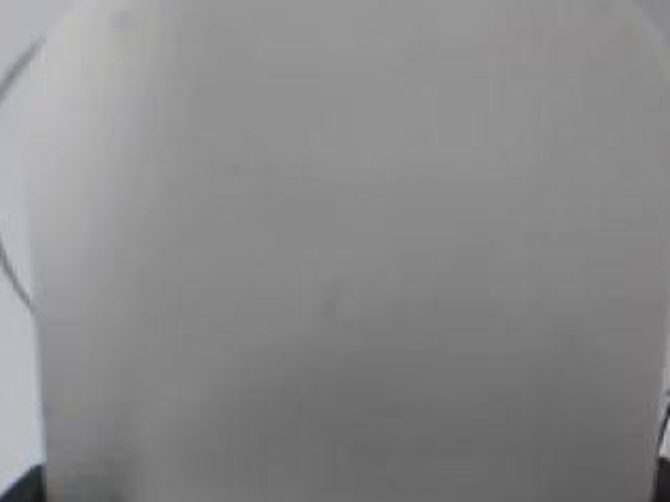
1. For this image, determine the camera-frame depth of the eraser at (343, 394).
10.1 centimeters
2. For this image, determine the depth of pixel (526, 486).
10.3 centimeters
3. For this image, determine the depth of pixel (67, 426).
10.2 centimeters
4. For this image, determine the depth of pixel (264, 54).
9.5 centimeters
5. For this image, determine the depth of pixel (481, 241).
9.9 centimeters
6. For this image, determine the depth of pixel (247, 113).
9.6 centimeters
